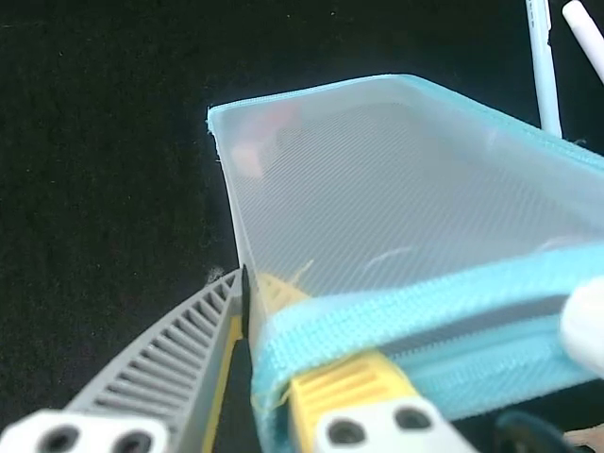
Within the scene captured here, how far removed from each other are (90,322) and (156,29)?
18.7 centimetres

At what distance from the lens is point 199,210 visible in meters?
0.266

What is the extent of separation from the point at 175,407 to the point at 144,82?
23.5 cm

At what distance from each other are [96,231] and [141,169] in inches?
1.84

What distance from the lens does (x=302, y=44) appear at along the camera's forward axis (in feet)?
0.904

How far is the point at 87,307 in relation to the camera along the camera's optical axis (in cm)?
26.2

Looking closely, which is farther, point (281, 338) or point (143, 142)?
point (143, 142)

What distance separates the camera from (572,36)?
281 millimetres

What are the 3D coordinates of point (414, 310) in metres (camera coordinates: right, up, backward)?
(0.028, -0.020, -0.096)

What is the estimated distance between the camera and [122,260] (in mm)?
264

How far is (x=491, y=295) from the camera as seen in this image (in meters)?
0.097

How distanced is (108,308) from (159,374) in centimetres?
19.0

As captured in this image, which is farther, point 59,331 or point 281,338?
point 59,331

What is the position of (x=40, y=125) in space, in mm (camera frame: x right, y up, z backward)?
(-156, 59, -269)

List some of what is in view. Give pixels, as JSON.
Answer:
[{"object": "pouch", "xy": [396, 189]}]

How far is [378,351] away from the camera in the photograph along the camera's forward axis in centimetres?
9.4

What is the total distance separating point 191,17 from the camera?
0.275 meters
